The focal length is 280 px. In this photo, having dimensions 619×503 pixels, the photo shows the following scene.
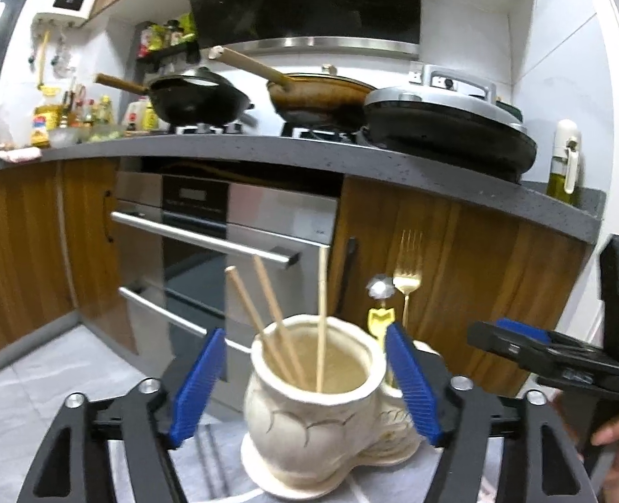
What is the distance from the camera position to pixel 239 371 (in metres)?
0.61

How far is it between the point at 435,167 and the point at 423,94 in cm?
10.6

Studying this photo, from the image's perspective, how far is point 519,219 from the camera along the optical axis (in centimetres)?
33.9

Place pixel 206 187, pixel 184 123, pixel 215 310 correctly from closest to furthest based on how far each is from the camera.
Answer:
pixel 206 187, pixel 215 310, pixel 184 123

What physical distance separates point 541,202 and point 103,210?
0.99m

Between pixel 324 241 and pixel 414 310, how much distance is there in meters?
0.19

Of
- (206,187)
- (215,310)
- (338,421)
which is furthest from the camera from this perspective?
(215,310)

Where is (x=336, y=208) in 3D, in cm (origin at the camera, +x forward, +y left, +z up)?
(43.7, -4.3, 6.7)

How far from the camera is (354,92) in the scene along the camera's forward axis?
560 mm

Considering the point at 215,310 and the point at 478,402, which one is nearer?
the point at 478,402

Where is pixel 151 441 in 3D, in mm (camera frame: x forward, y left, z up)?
(53, 42, -50)

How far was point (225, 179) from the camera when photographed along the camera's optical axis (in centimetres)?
49.5

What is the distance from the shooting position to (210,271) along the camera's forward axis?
560 millimetres

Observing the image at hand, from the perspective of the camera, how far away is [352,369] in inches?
7.75

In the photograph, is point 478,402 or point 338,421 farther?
point 338,421

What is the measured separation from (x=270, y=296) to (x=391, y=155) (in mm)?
276

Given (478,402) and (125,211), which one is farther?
(125,211)

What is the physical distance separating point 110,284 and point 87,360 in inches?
16.04

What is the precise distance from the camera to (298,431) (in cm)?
14.1

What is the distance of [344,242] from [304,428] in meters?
0.33

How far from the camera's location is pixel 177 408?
7.0cm

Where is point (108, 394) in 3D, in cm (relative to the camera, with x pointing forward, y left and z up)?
(68.9, 68.9, -48.7)

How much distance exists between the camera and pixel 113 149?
0.54 metres
